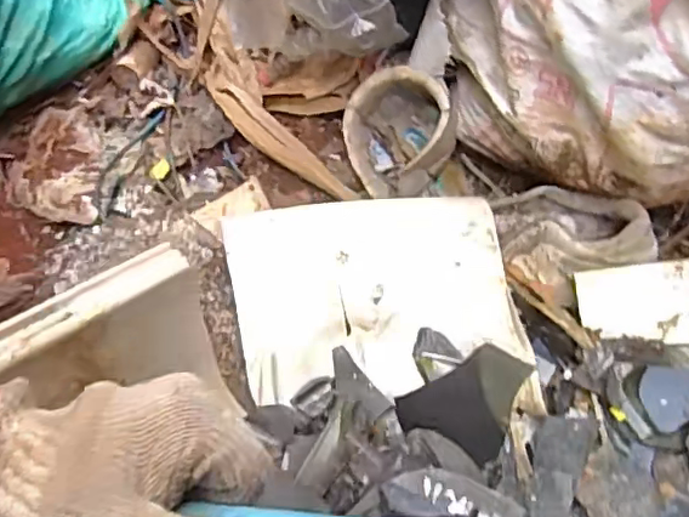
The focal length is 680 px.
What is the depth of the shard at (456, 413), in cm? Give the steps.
Edge pixels: (396, 399), (501, 450)
Physical span ≈ 9.7 cm
Span in the image = sqrt((501 - 396)^2 + (450 - 399)^2) = 117 px
Depth = focal length * physical span / span in the image = 680 * 9.7 / 117 = 56.4 cm
